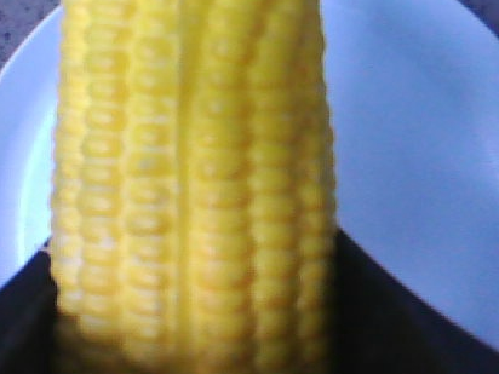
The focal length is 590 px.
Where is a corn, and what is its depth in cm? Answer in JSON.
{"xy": [193, 199], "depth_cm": 7.8}
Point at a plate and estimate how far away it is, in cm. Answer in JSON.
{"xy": [457, 190], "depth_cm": 17.8}
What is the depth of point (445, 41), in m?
0.175
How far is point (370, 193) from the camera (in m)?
0.184
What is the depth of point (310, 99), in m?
0.089
